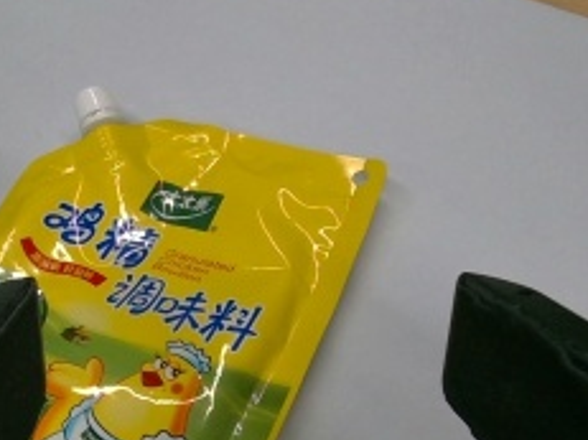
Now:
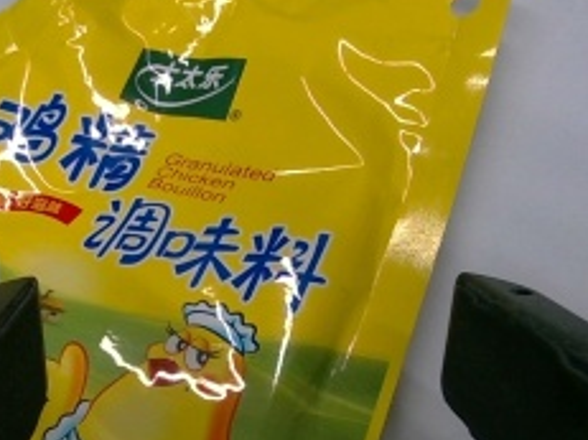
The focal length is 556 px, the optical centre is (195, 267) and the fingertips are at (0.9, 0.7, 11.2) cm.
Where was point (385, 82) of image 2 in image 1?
[308, 218]
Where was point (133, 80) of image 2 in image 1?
[150, 199]
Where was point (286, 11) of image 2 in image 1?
[252, 168]
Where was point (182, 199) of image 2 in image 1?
[173, 278]
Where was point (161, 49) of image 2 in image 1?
[170, 182]
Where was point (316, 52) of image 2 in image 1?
[268, 195]
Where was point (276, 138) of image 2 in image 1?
[236, 246]
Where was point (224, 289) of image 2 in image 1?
[194, 334]
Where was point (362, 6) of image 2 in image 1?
[299, 171]
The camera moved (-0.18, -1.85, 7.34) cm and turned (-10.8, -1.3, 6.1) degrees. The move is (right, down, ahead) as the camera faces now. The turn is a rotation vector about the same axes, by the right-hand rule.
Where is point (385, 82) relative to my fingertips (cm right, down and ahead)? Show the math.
Same point in image 1: (308, 218)
Lens distortion: small
With the camera's turn undone = (308, 218) rotated by (10.8, 1.3, -6.1) degrees = (314, 96)
Parallax in x = 314 - 385 = -71 px
Pixels from centre = 314 - 195 = 119 px
Depth = (focal length * move right - pixels from centre * move ahead) / parallax = (556 * (-0.18) - 119 * 7.34) / (-71) = (-100.08 - 873.46) / (-71) = -973.54 / (-71) = 13.7 cm
Right of the camera = (x - centre x) * depth / focal length = (385 - 195) * 13.7 / 556 = 4.7 cm
Down from the camera = (y - centre y) * depth / focal length = (82 - 267) * 13.7 / 556 = -4.6 cm
From the fingertips = (right, down, depth) - fingertips = (4.7, -4.6, 13.7) - (0.9, 0.7, 11.2) = (3.8, -5.3, 2.5) cm
Between the fingers? no
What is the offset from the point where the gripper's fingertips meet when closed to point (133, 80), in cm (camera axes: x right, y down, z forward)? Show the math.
Same point in image 1: (150, 199)
Lens distortion: small
With the camera's turn undone = (150, 199) rotated by (10.8, 1.3, -6.1) degrees = (148, 94)
Parallax in x = 148 - 133 = 15 px
Pixels from centre = 148 - 195 = -47 px
Depth = (focal length * move right - pixels from centre * move ahead) / parallax = (556 * (-0.18) - (-47) * 7.34) / 15 = (-100.08 - (-344.98)) / 15 = 244.9 / 15 = 16.3 cm
Right of the camera = (x - centre x) * depth / focal length = (133 - 195) * 16.3 / 556 = -1.8 cm
Down from the camera = (y - centre y) * depth / focal length = (80 - 267) * 16.3 / 556 = -5.5 cm
From the fingertips = (right, down, depth) - fingertips = (-1.8, -5.5, 16.3) - (0.9, 0.7, 11.2) = (-2.7, -6.2, 5.1) cm
Between the fingers? no
